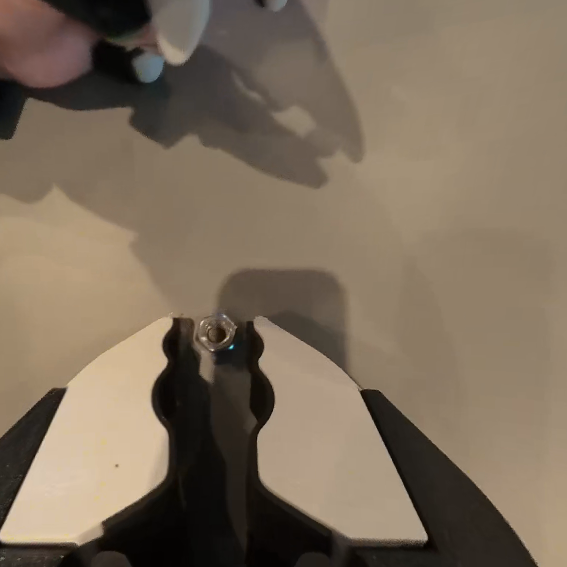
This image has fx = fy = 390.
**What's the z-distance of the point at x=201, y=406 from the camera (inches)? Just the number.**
5.1

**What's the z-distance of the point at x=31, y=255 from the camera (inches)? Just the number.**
5.7

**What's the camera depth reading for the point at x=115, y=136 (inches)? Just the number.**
6.9

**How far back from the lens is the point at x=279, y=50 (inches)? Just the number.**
8.2

